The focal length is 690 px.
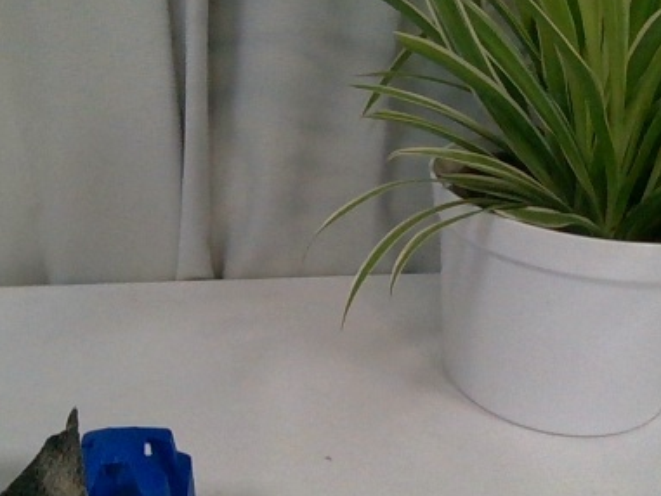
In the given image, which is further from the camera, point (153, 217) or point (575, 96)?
point (153, 217)

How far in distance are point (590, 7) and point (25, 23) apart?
1.137 feet

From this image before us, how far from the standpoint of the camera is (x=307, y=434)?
39.4 cm

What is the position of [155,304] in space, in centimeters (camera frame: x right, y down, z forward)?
(-13.7, 4.4, 53.5)

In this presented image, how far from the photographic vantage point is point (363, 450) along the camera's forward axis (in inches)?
15.11

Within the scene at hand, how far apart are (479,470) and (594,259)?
129 mm

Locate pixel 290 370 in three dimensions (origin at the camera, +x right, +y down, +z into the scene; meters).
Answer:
(-0.027, 0.082, 0.454)

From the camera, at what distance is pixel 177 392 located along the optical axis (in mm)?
429

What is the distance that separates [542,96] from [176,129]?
25.8 centimetres

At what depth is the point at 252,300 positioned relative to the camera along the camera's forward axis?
1.782 ft

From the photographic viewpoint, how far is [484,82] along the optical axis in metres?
0.352

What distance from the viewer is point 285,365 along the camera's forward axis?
0.461m

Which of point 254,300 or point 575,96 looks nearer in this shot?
point 575,96

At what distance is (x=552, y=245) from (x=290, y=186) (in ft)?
0.816

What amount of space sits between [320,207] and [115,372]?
20.5cm

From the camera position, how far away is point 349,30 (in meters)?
0.487

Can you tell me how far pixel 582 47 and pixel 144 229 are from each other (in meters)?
0.341

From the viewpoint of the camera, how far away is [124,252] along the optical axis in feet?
1.817

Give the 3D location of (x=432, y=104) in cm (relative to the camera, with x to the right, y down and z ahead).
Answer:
(6.2, -8.6, 43.3)

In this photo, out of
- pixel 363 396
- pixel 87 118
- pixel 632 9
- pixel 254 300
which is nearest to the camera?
pixel 632 9

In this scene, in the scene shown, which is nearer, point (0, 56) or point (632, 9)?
point (632, 9)

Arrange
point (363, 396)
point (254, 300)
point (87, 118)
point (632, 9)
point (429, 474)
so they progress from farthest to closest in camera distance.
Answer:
point (254, 300) > point (87, 118) > point (363, 396) > point (429, 474) > point (632, 9)

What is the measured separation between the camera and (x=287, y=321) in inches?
20.27
